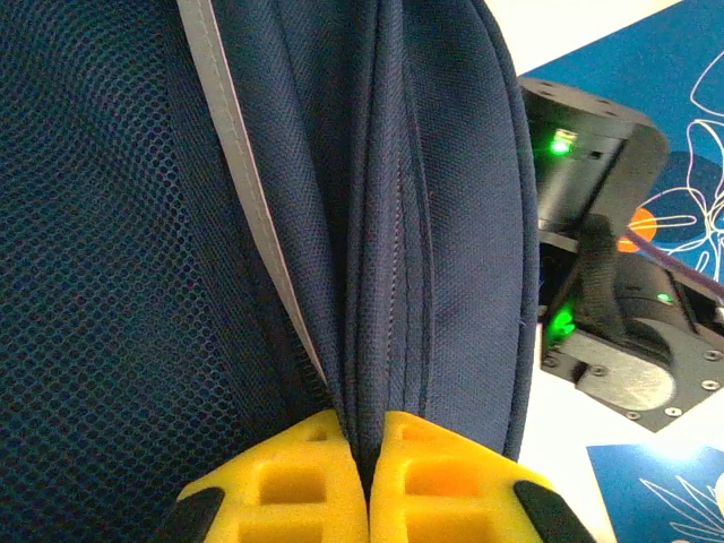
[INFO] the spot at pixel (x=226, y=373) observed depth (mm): 86
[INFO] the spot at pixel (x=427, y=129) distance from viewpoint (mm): 104
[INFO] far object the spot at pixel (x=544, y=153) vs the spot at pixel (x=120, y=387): spot at pixel (x=544, y=153)
